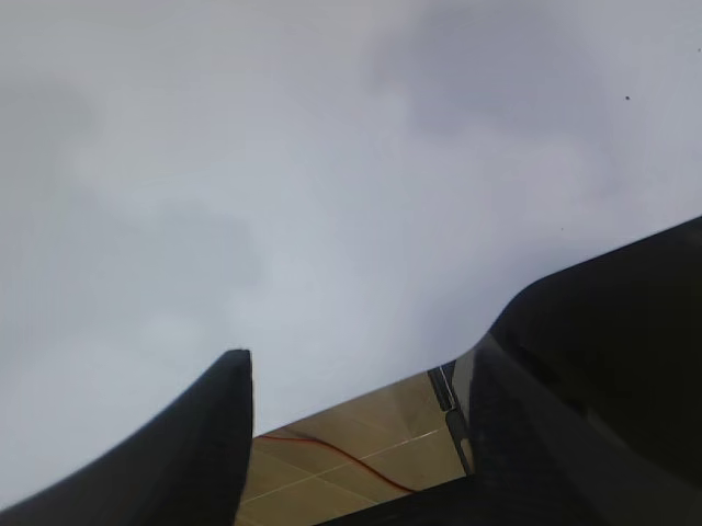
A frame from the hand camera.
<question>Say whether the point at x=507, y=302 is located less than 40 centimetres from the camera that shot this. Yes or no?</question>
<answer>Yes</answer>
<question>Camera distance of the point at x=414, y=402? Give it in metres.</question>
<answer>Roughly 1.063 metres</answer>
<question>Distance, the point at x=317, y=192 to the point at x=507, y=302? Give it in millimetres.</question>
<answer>Roughly 116 millimetres</answer>
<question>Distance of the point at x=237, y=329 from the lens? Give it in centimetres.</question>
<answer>Roughly 29.6 centimetres</answer>
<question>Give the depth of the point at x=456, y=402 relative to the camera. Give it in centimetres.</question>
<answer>Roughly 93.3 centimetres</answer>
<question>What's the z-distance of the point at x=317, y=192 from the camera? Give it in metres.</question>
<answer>Roughly 0.287 metres</answer>
